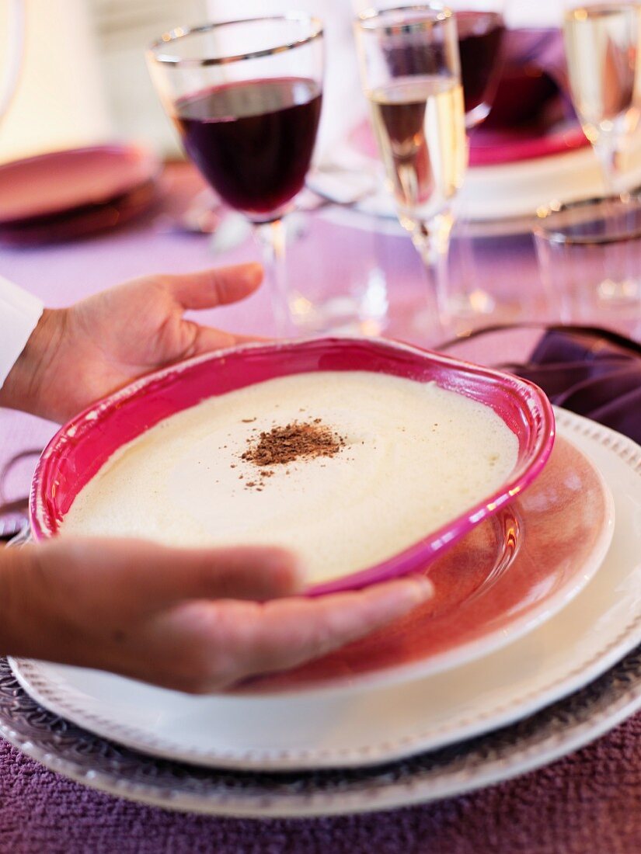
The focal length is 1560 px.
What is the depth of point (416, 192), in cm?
88.6
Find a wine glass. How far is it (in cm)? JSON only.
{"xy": [419, 126], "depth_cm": 86.4}
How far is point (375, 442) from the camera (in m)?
0.69
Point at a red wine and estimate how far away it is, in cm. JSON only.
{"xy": [253, 139], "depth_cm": 88.7}
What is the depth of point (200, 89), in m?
0.89
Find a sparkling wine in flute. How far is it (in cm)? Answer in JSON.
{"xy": [421, 142], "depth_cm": 86.7}
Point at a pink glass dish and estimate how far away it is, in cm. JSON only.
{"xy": [273, 363], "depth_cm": 77.6}
